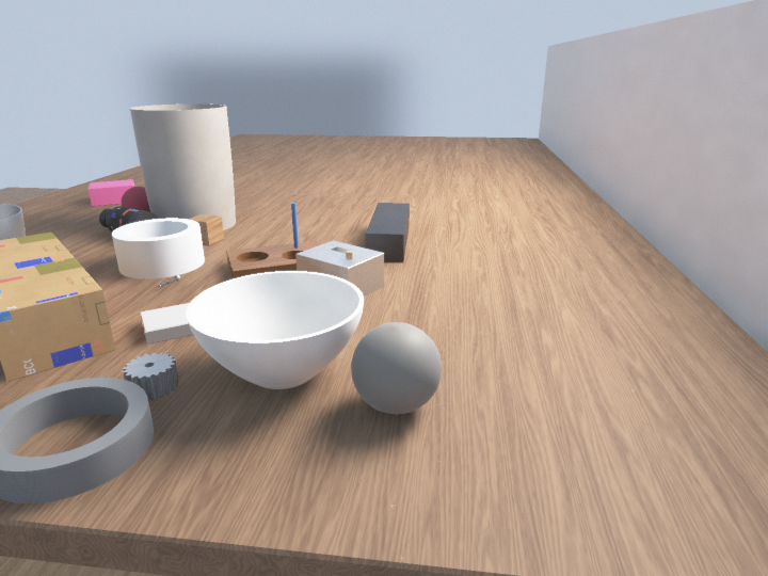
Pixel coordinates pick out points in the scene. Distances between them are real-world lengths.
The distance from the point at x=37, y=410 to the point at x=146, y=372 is 7.3 cm.
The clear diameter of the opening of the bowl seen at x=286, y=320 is 13.1 cm.
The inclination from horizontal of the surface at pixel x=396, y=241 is 90°.
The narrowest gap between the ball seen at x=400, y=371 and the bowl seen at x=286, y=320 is 1.1 cm.
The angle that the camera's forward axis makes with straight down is 67°.
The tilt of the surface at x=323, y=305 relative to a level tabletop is 61°.
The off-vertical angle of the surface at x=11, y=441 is 0°.
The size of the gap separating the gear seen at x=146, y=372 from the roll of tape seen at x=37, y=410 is 0.8 cm.
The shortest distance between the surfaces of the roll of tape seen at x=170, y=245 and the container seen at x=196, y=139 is 7.1 cm.
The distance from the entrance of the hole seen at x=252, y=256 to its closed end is 1.0 cm.
